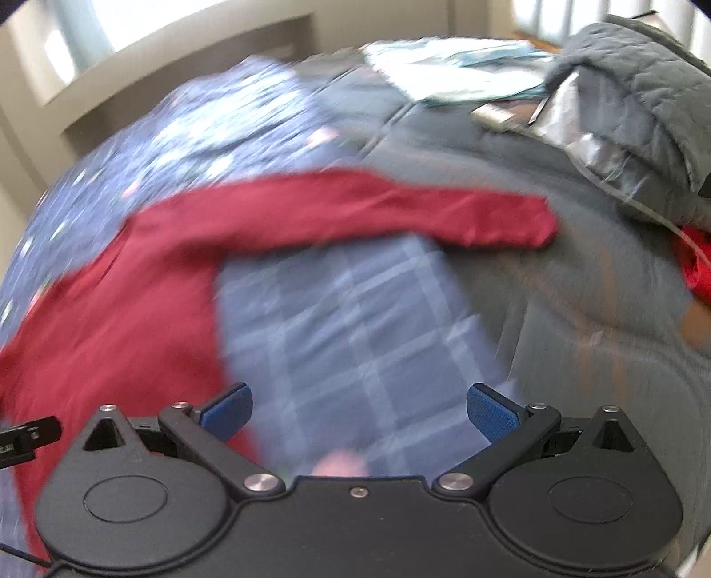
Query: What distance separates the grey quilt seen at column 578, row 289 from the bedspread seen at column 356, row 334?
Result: 8.9 in
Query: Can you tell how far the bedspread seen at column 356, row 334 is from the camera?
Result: 9.8 in
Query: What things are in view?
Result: Red garment, blue patterned fabric, grey quilted bedding, light cloth, cable, gripper
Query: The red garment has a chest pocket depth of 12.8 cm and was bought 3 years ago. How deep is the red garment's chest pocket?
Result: The red garment's chest pocket is 12.8 cm deep.
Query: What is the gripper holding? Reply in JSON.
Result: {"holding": null}
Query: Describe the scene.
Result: A red long-sleeved garment lies over blue patterned fabric on a grey quilted surface that looks like a bed. A light cloth, a bundle of grey quilted fabric and a pale cable are farther back. A black gripper with blue pads is open in the foreground.
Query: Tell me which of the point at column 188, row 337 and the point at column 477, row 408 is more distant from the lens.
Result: the point at column 188, row 337
